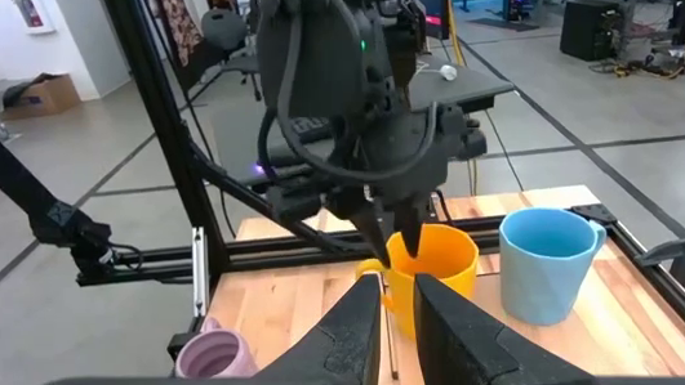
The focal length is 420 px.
* **the blue mug at pixel (x=545, y=263) width, estimated:** 3.4 in.
* **camera range to the orange mug at pixel (x=440, y=259):** 17.4 in.
* **real length of the blue mug at pixel (x=545, y=263):** 4.8 in.
